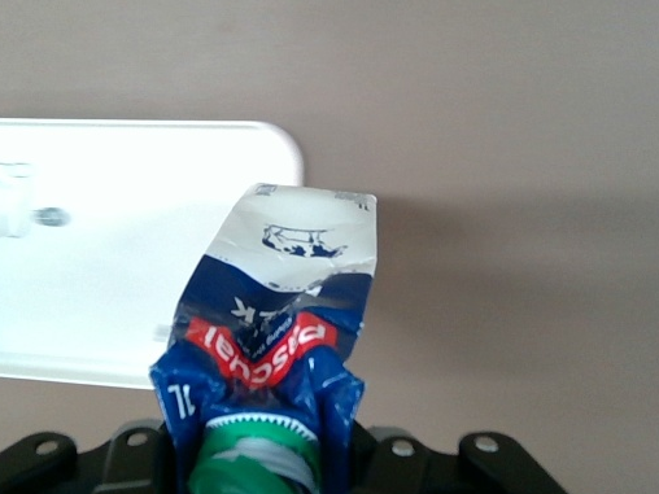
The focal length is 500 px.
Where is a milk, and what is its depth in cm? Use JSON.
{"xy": [274, 322], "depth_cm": 12.6}
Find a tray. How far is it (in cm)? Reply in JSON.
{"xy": [73, 244], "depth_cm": 40.8}
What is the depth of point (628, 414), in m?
0.386
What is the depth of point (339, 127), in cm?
36.8
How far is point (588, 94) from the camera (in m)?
0.344
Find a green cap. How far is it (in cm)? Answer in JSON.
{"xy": [254, 477], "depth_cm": 9.5}
